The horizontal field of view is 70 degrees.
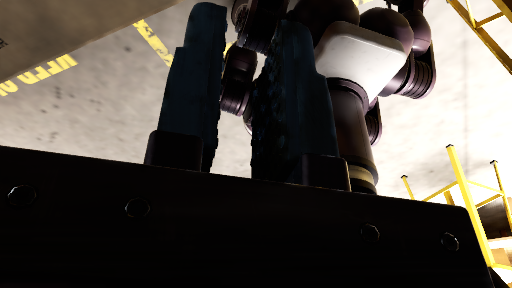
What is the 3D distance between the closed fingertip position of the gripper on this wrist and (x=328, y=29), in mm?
679

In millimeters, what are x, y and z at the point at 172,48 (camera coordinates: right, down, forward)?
(-342, -391, 1499)

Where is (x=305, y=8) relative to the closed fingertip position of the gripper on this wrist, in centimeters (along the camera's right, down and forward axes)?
(11.1, -25.9, 65.5)

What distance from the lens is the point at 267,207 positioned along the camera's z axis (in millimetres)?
68

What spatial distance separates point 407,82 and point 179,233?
3.064 feet

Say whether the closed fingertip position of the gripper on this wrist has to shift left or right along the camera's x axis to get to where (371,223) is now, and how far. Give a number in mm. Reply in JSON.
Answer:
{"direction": "right", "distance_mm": 28}

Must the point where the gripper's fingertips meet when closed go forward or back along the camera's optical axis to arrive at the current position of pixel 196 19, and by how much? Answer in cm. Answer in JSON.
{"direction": "back", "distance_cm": 2.4}

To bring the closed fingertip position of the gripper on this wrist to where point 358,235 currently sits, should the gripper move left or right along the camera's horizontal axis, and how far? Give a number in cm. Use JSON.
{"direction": "right", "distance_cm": 2.5}

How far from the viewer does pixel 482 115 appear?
180.5 cm

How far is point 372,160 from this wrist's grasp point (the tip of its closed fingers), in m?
0.664

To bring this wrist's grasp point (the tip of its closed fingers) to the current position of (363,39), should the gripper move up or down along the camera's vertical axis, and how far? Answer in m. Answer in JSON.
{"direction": "up", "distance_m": 0.181}

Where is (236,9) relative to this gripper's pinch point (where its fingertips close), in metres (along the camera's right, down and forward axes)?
(-0.060, -0.415, 1.085)

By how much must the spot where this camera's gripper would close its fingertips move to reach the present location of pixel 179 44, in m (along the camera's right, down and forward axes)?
(-0.305, -0.373, 1.355)

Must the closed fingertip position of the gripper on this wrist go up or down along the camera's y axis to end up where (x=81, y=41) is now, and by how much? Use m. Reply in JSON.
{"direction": "up", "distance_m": 0.046}

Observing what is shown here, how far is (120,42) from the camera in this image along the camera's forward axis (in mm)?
1477

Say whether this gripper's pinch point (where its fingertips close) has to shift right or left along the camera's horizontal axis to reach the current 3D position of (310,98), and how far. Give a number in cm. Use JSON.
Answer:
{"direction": "right", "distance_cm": 1.9}

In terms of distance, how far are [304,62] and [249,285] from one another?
6.5 centimetres

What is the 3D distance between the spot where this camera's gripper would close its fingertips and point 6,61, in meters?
0.251

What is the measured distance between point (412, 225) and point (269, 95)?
2.29 inches

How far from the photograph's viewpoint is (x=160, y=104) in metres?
1.765
